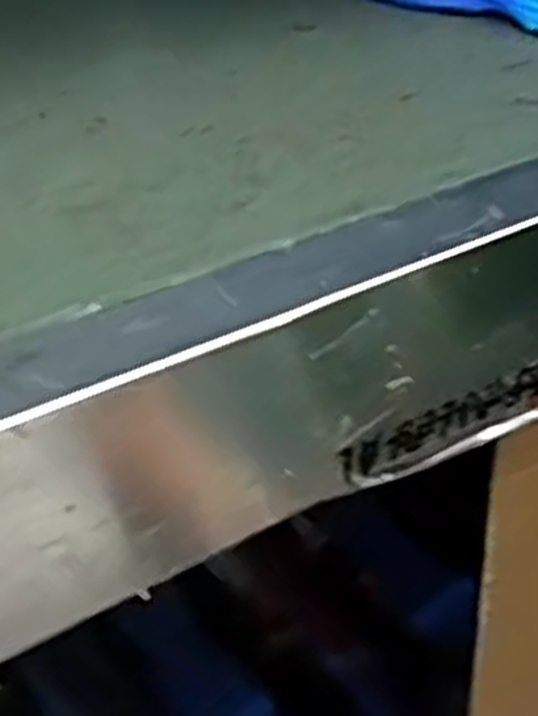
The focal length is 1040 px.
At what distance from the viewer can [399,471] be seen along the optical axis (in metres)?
0.427

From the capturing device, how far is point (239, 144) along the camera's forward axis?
0.481 meters

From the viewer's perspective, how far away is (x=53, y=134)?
1.594 ft

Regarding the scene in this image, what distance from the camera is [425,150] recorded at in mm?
473

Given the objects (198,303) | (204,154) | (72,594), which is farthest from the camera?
(72,594)

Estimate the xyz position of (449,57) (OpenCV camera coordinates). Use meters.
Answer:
(0.098, -0.164, 0.555)

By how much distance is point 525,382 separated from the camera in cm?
44.6

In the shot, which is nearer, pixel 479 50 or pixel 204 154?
pixel 204 154

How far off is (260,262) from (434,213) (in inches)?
3.11

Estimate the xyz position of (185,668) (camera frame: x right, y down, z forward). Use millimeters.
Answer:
(-60, 225, 768)

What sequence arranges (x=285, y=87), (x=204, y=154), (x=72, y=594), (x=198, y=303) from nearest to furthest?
(x=198, y=303)
(x=204, y=154)
(x=285, y=87)
(x=72, y=594)

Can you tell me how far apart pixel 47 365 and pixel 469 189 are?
0.629 feet

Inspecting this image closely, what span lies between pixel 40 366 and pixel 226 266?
8.0 centimetres

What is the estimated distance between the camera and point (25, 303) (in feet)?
1.203

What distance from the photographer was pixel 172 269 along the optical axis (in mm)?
378

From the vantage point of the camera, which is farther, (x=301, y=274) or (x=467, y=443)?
(x=467, y=443)

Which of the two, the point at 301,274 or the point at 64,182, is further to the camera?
the point at 64,182

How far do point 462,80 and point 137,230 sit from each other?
21.3cm

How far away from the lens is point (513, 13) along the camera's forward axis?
57.5 cm

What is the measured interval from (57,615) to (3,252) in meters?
0.325

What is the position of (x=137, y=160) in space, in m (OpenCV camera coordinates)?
(-0.059, -0.089, 0.469)

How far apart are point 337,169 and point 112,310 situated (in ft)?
0.488

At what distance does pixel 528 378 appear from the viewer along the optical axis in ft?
1.462
